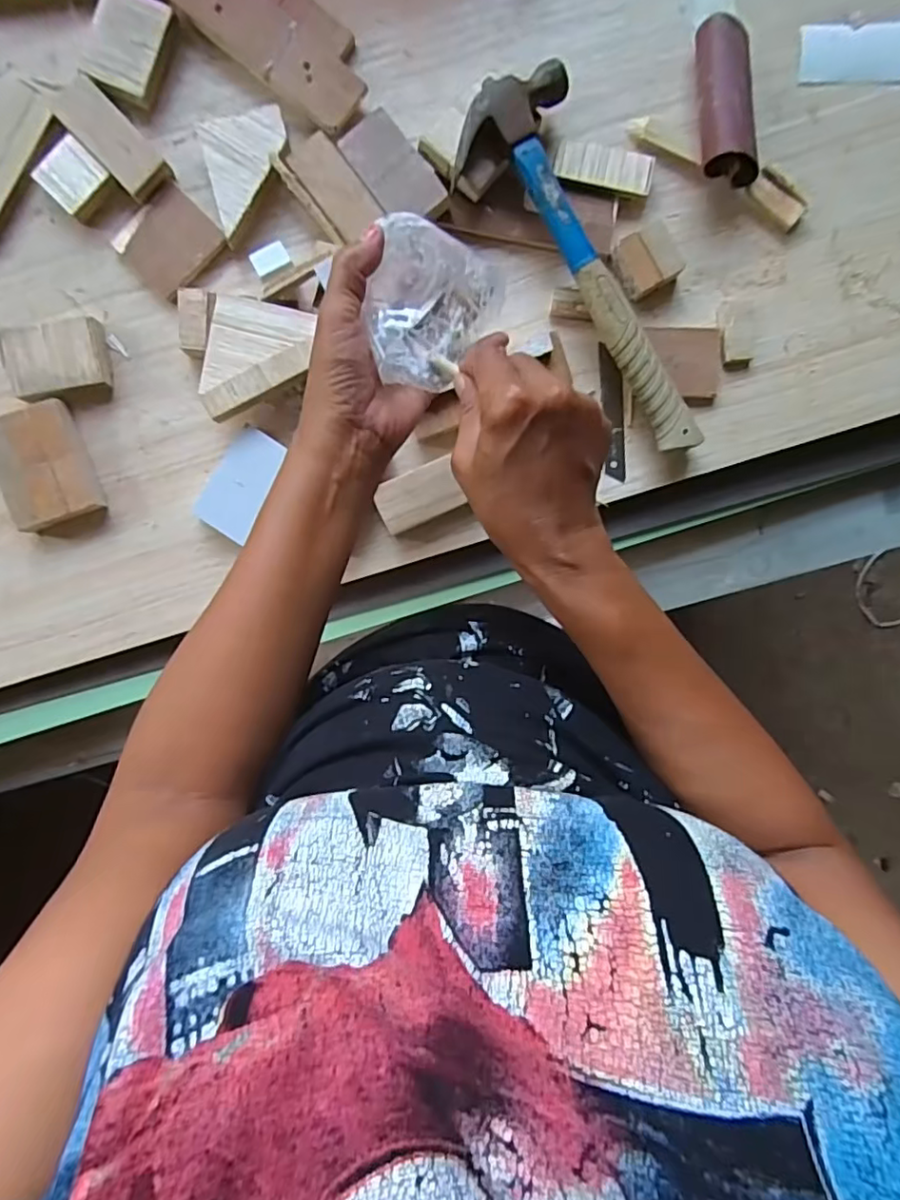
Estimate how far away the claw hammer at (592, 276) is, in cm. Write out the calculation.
Edge pixels: (518, 77), (658, 448)
Physical span across the view: about 29.0 cm
Span in the image = sqrt((658 - 518)^2 + (448 - 77)^2) = 397 px
Focal length: about 590 px
Distance from the camera = focal length * physical span / span in the image = 590 * 29.0 / 397 = 43.1 cm
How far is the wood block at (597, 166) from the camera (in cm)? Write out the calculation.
Edge pixels: (552, 155), (652, 179)
Physical span across the view: about 7.5 cm
Span in the image = sqrt((652 - 552)^2 + (179 - 155)^2) = 103 px
Distance from the camera = focal length * physical span / span in the image = 590 * 7.5 / 103 = 43.0 cm
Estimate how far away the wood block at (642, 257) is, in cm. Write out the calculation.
Edge pixels: (612, 271), (673, 236)
Physical span across the view: about 5.3 cm
Span in the image = sqrt((673 - 612)^2 + (271 - 236)^2) = 70 px
Distance from the camera = focal length * physical span / span in the image = 590 * 5.3 / 70 = 44.7 cm
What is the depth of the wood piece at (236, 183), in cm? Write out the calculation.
Edge pixels: (199, 123), (230, 244)
Physical span across the view: about 9.0 cm
Span in the image = sqrt((230 - 199)^2 + (244 - 123)^2) = 125 px
Distance from the camera = focal length * physical span / span in the image = 590 * 9.0 / 125 = 42.5 cm
